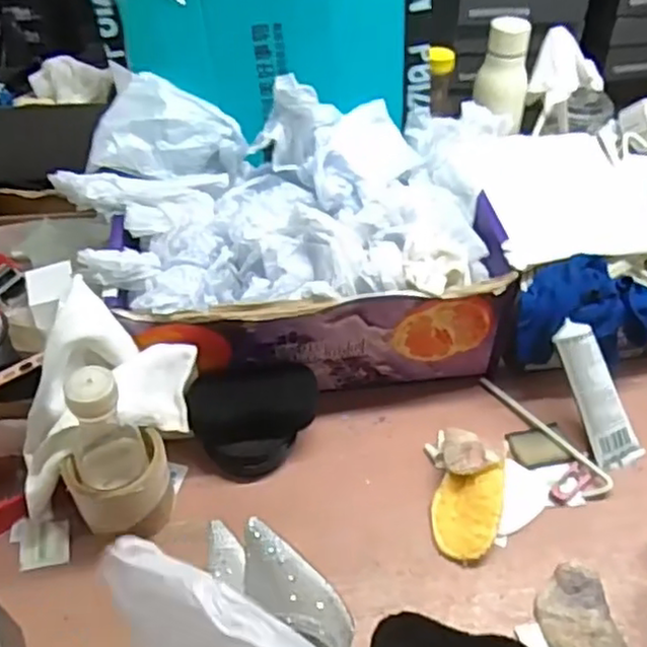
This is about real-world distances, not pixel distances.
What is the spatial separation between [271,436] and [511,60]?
22.30 inches

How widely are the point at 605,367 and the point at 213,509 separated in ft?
1.318

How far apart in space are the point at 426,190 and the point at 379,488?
0.330 metres

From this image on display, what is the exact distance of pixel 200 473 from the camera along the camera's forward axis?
695 millimetres

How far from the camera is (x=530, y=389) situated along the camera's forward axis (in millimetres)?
755

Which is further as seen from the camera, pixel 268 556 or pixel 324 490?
pixel 324 490

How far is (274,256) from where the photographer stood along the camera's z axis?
2.303 ft

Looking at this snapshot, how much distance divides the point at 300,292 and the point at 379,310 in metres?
0.079

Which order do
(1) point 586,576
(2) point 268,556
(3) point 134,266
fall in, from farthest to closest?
(3) point 134,266
(1) point 586,576
(2) point 268,556

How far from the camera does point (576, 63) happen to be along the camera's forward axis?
3.108 ft

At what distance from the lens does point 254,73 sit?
2.621 ft

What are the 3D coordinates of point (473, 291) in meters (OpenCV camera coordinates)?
(0.143, -0.030, 0.684)

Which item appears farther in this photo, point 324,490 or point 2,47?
point 2,47

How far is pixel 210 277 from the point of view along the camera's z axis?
70.2cm

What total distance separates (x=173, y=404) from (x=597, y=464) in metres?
0.409

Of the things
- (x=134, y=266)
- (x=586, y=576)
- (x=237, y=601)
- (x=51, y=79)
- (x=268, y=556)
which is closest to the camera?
(x=237, y=601)

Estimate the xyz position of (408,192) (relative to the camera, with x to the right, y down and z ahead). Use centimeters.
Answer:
(9.2, -14.3, 78.2)

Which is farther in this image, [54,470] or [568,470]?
[568,470]

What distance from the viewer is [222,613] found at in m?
0.363

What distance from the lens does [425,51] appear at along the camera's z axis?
820 millimetres

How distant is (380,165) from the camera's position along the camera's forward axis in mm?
809

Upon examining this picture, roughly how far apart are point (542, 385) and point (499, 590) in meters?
0.238

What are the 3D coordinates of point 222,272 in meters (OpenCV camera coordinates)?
(-0.103, -0.052, 0.721)
